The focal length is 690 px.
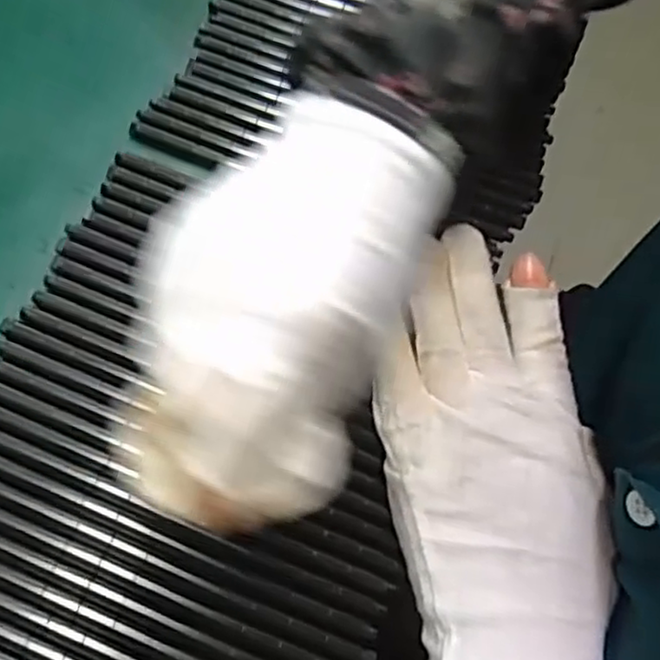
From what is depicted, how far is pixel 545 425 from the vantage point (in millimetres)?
271

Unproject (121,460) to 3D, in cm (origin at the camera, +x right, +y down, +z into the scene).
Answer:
(-8.1, 4.7, 26.4)

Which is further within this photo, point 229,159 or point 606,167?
point 606,167

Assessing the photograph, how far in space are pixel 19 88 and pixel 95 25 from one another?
51 millimetres

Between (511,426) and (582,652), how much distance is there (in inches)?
2.78

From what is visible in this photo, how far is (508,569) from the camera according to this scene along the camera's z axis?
253mm

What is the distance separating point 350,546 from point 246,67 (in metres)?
0.213

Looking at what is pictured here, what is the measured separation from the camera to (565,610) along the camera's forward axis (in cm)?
24.8

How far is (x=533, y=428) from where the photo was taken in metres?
0.270

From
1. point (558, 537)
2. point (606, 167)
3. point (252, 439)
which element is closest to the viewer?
point (252, 439)

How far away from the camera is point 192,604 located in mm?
259

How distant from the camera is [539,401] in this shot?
27.5 centimetres

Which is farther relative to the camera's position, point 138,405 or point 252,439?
point 138,405

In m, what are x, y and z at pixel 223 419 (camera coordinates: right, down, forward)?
(-0.033, 0.025, 0.207)

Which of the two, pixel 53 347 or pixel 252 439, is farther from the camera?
pixel 53 347

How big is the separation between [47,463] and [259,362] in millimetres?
111

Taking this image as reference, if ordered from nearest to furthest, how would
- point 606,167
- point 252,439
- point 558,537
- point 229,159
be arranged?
point 252,439, point 558,537, point 229,159, point 606,167

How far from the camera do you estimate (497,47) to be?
0.219m

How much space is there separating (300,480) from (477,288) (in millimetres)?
117

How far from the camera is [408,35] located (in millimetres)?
218

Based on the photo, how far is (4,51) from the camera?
29.7cm

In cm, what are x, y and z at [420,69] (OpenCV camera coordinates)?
(2.8, -8.6, 21.8)

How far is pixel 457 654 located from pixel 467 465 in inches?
2.32
